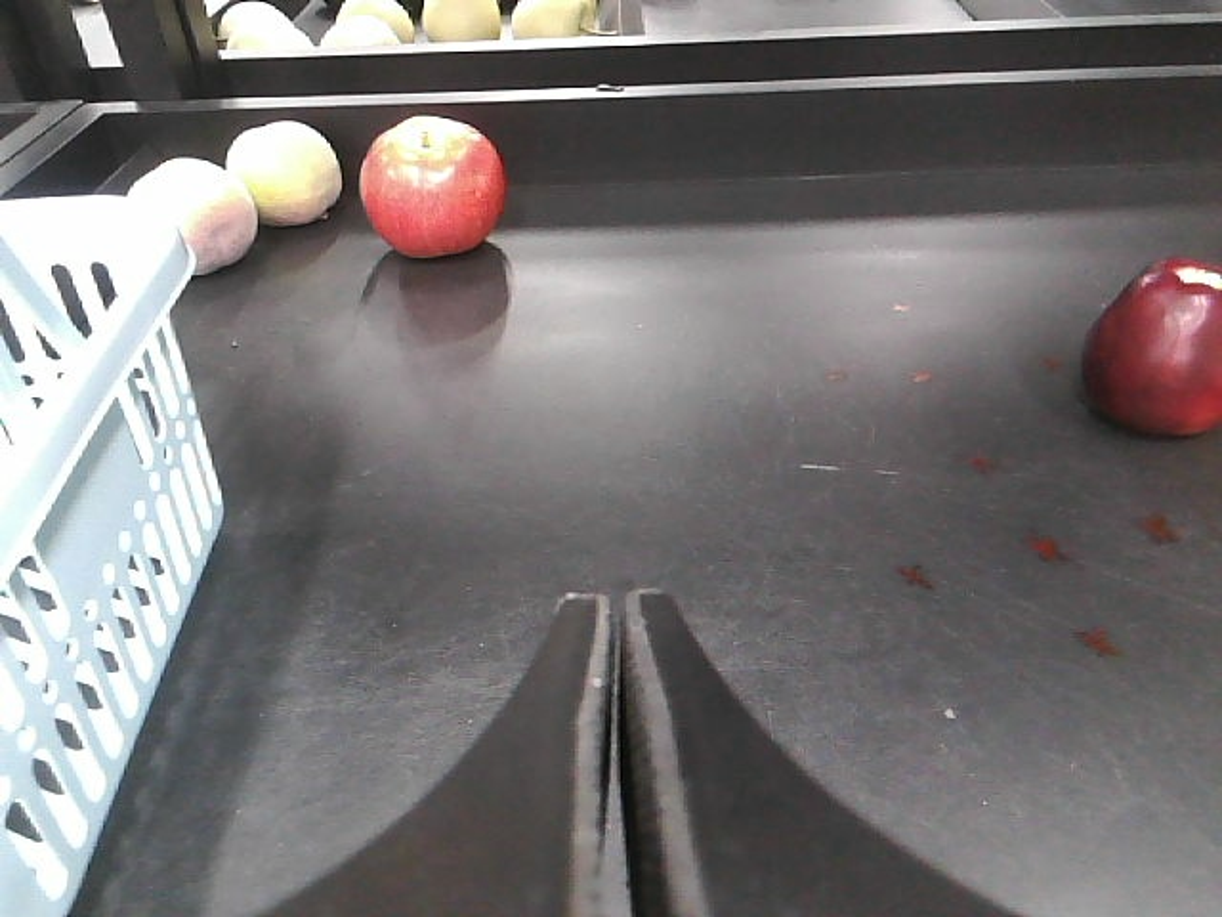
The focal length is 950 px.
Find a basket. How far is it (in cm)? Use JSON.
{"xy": [107, 478], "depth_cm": 33.9}
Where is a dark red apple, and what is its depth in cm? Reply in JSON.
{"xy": [1152, 354], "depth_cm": 46.6}
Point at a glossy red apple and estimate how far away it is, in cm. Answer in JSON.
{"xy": [430, 172], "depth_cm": 64.5}
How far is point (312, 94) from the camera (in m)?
0.87
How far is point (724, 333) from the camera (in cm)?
60.2
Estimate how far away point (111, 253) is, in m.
0.42
